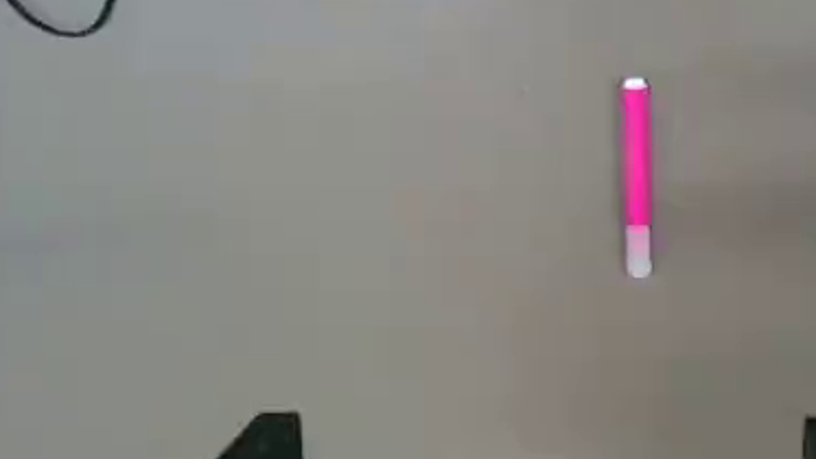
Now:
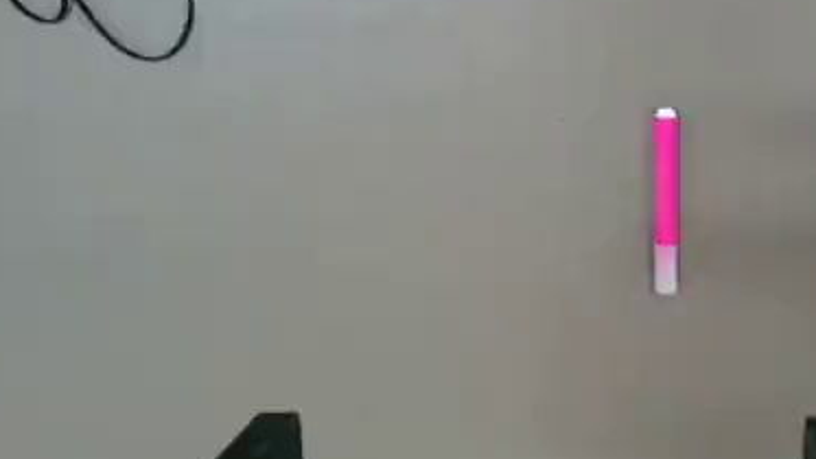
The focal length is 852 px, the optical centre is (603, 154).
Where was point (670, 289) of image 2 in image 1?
[644, 272]
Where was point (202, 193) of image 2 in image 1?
[135, 180]
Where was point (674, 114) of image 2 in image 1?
[644, 84]
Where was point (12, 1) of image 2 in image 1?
out of view
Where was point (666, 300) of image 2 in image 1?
[642, 283]
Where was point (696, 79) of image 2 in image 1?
[668, 45]
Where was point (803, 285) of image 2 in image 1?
[787, 264]
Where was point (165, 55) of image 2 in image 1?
[86, 30]
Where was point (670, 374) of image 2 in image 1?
[646, 362]
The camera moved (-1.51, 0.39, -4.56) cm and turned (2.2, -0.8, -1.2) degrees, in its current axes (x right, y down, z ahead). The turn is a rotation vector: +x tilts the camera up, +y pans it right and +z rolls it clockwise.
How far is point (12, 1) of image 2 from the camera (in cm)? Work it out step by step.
Match in image 1: out of view, so can't triangulate
Depth by eye ≈ 59.2 cm
